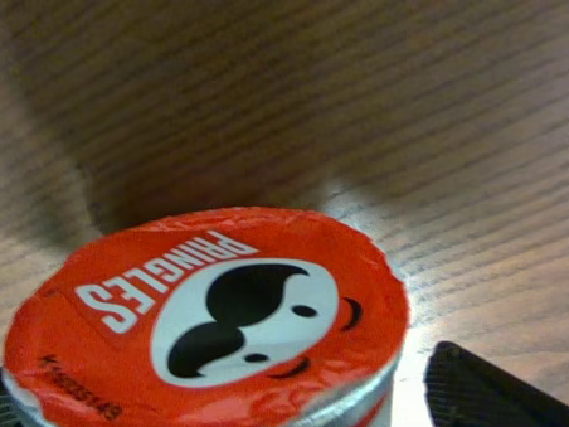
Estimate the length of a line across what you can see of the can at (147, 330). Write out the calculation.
Actual size ≈ 6.1 cm
Opposite edges: (9, 330), (404, 330)
Size in pixels = 404 - 9 = 395 px
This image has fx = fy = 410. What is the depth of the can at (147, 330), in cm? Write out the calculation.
Depth = focal length · actual size / size in pixels = 410 · 6.1 / 395 = 6.3 cm
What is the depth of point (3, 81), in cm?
9.5
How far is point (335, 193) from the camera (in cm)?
10.6
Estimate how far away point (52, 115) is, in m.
0.098
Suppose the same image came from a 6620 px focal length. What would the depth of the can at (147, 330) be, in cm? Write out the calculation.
Depth = focal length · actual size / size in pixels = 6620 · 6.1 / 395 = 102.2 cm
